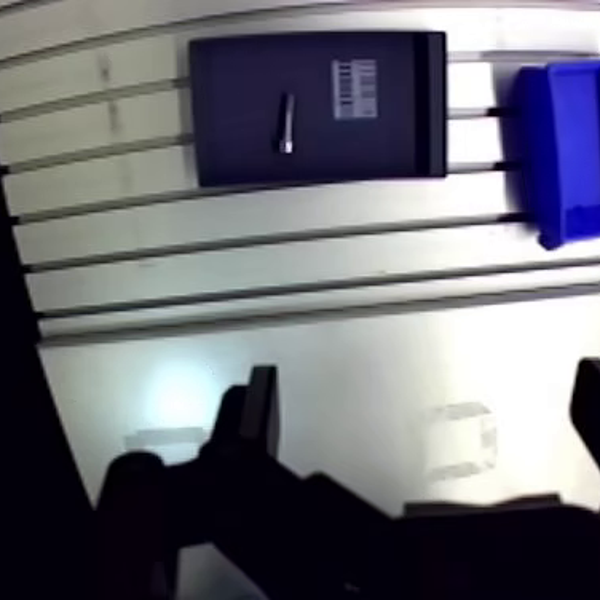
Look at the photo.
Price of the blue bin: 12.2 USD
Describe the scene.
A dark gripper reaches in from the bottom over a pale, grooved work surface. A dark rectangular case with a small shiny metal piece on it sits near the top, and a blue plastic container is partly visible at the right. A bright glare spot shines on the surface at the lower left.

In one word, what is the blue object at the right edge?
Bin

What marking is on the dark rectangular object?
It has a pale patch of barcode-like stripes.

Can I get the width of the white barcode label seen at (351, 82)? Tell me briefly.
Best guess: 36 millimetres.

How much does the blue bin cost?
The blue bin costs 12.2 USD.

